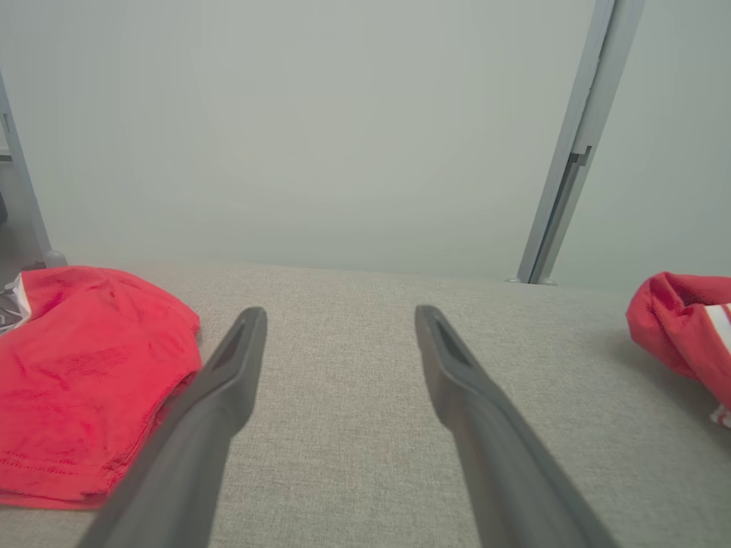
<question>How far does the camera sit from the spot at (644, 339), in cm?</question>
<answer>29.3</answer>
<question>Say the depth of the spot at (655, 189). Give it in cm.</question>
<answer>69.9</answer>
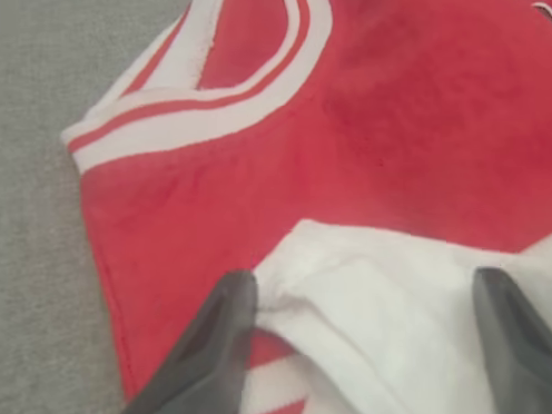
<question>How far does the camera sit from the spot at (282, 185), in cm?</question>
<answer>13.9</answer>
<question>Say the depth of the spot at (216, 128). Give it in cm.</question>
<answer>15.3</answer>
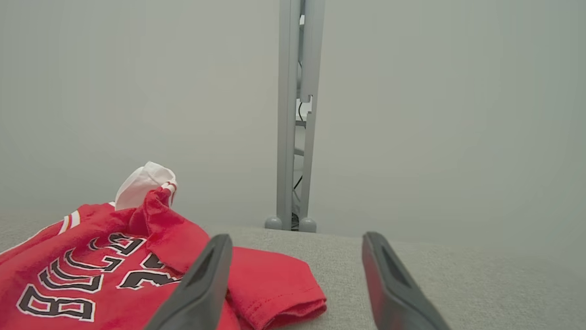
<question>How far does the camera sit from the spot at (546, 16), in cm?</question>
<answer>55.8</answer>
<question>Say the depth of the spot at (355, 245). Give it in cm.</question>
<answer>39.8</answer>
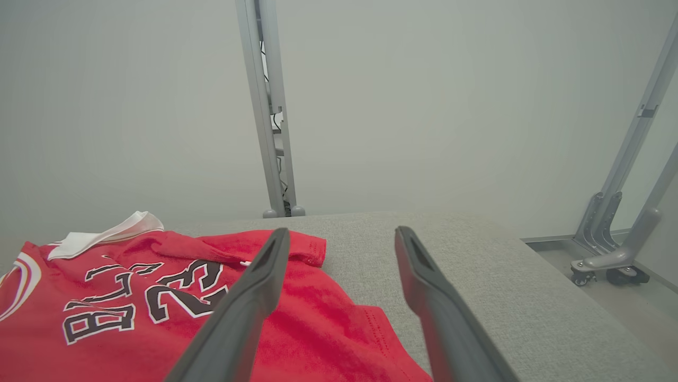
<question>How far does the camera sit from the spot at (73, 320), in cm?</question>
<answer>20.7</answer>
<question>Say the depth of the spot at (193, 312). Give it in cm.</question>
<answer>21.7</answer>
